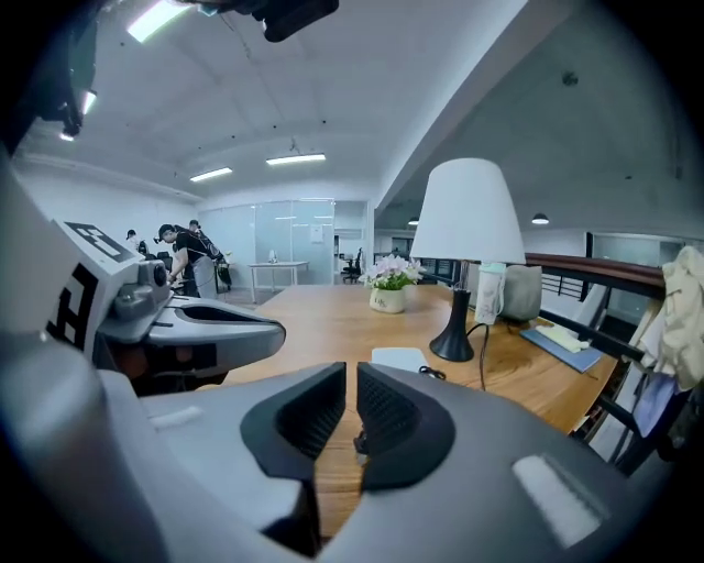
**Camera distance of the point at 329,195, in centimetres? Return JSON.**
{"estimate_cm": 391.7}

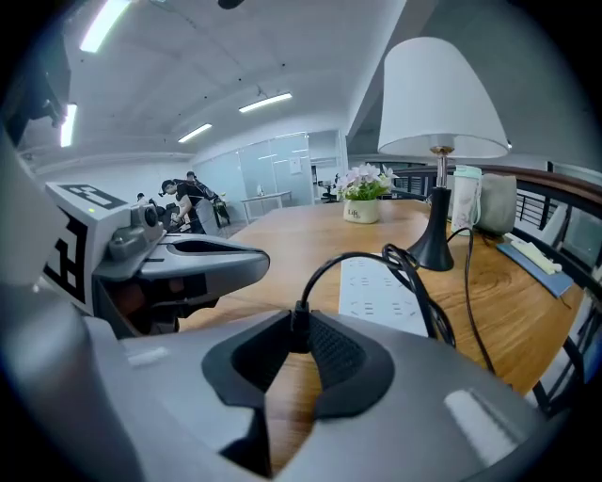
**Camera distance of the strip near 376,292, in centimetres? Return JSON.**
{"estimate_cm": 16.3}

